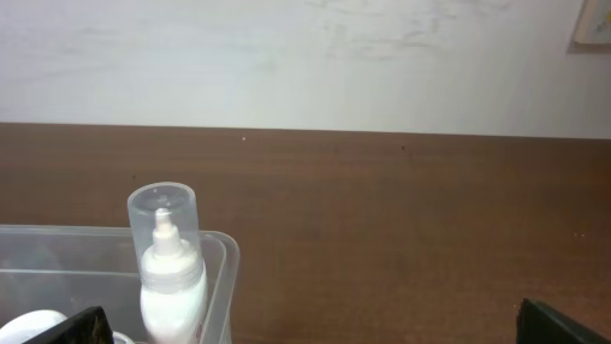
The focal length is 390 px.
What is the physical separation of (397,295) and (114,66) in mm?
530

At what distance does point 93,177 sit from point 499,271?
474 millimetres

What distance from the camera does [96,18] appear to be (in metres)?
0.565

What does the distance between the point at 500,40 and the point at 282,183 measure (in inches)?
14.63

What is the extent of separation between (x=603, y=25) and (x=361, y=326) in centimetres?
53.1

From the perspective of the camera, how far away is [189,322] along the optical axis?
0.587 feet

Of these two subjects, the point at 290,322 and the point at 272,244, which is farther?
the point at 272,244

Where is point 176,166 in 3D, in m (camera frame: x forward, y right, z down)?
(0.519, -0.173, -0.007)

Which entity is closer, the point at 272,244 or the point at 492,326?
the point at 492,326

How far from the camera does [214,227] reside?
0.402 m

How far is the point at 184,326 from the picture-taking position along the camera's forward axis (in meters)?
0.177

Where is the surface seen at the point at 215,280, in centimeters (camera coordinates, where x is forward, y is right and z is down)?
(21.9, -5.1, 6.2)

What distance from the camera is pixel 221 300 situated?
19.1 centimetres

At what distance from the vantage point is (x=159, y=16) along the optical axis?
0.561 m

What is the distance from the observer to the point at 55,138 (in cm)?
59.2

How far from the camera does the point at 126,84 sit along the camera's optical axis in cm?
60.9

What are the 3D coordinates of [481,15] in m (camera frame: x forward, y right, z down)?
(0.544, 0.242, -0.215)

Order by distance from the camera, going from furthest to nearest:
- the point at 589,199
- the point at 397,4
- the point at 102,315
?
the point at 397,4
the point at 589,199
the point at 102,315

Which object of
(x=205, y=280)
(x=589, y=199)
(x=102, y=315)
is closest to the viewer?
(x=102, y=315)

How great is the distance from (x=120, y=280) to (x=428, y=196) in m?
0.342

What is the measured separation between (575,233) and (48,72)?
743mm

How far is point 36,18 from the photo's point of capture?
0.568m

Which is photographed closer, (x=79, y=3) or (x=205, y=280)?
(x=205, y=280)
